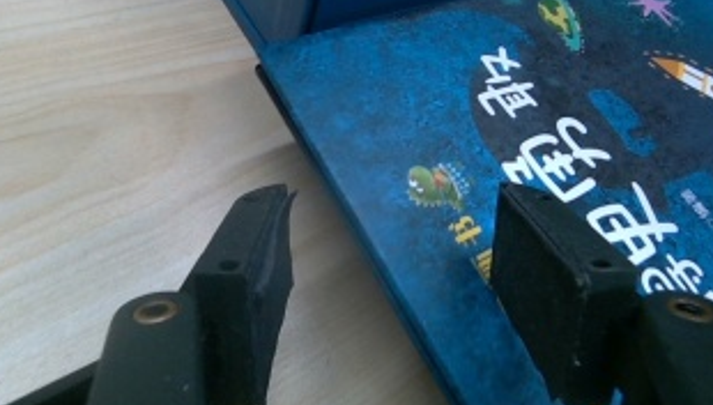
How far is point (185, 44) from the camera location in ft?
0.554

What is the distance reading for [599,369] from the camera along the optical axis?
72 mm

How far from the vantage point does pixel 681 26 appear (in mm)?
180

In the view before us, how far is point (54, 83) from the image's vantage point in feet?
0.486

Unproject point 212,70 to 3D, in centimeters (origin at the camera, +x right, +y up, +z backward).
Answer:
(-4.9, 4.5, -16.7)

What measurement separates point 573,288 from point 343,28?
9.0 centimetres

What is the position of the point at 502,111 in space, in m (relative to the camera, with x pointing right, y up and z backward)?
(0.037, 0.023, -0.127)

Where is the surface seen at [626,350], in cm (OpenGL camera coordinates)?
(3.7, -2.0, -6.9)

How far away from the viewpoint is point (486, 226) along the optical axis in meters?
0.102

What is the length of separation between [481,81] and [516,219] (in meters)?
0.057

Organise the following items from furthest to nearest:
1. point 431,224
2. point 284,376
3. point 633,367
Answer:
1. point 284,376
2. point 431,224
3. point 633,367

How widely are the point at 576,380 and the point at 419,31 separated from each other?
0.323 feet

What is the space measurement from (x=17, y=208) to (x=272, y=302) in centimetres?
9.1

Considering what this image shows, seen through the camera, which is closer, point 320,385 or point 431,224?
point 431,224

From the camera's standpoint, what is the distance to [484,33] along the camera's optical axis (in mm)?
146

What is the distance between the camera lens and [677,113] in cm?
15.6

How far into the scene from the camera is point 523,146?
0.121 m

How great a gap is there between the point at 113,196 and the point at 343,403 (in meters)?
0.084

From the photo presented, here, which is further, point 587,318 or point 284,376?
point 284,376

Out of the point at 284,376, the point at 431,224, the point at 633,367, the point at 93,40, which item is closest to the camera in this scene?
the point at 633,367

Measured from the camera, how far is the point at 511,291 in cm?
8.9

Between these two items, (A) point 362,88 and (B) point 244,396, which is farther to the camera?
(A) point 362,88

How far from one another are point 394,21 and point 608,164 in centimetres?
7.0
